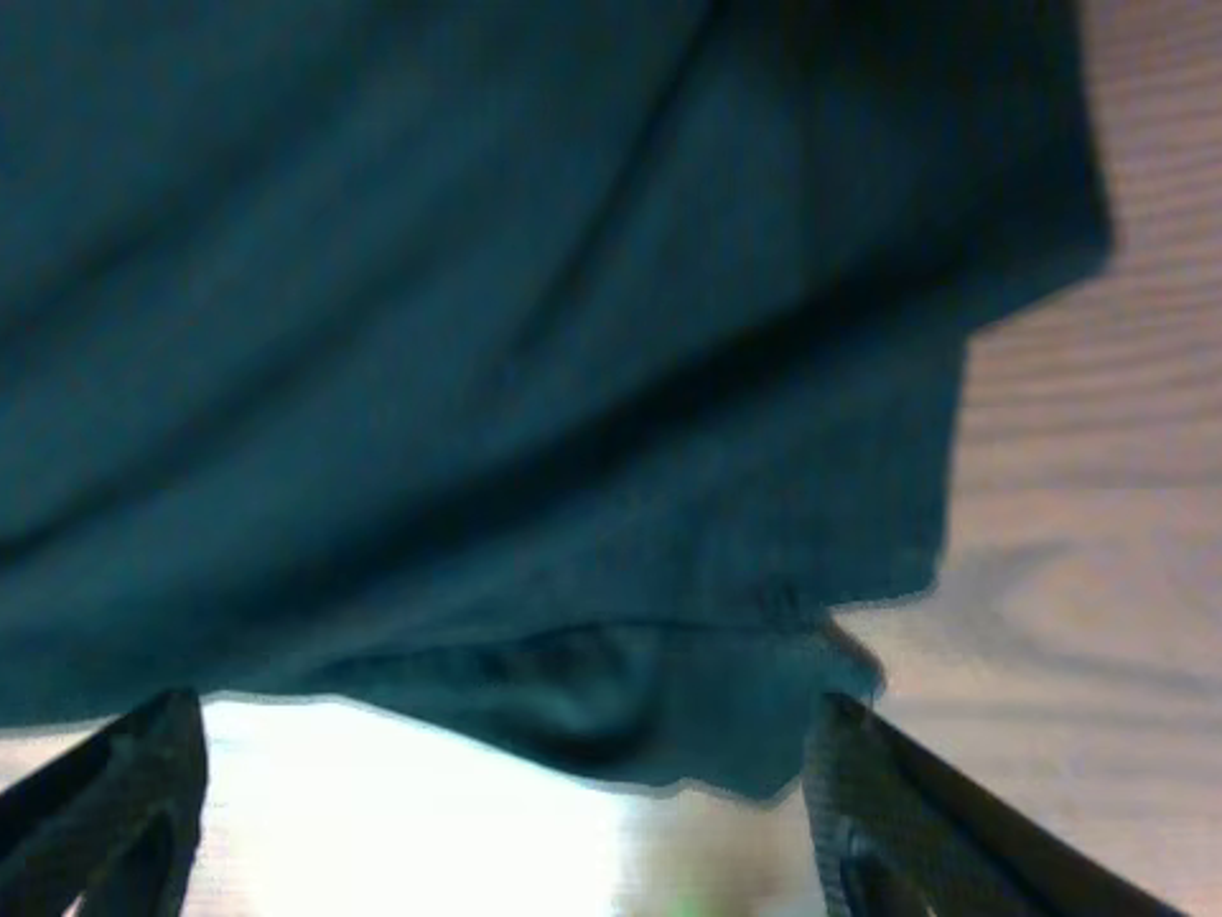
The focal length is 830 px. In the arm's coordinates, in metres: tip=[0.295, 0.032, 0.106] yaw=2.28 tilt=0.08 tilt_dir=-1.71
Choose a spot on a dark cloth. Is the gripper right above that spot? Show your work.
Dark cloth: pixel (319, 345)
Where the gripper would land: (536, 420)
Gap right in the image ≈ -0.054 m
Gap up in the image ≈ 0.019 m
Image right, in the arm's axes = (cos(yaw), sin(yaw)) = (cos(2.28), sin(2.28)) = (-0.651, 0.759)
Image up, in the arm's axes = (-sin(yaw), cos(yaw)) = (-0.759, -0.651)
Move = gap right × image right + gap up × image up = -0.054 × (-0.651, 0.759) + 0.019 × (-0.759, -0.651) = (0.021, -0.053) m
New position = tip + move = (0.295, 0.032) + (0.021, -0.053) = (0.316, -0.021) m
Length of the move = √(0.021² + (-0.053)²) = 0.057 m
Lined up (within 0.02 m)? 0.057 ≥ 0.02, so no
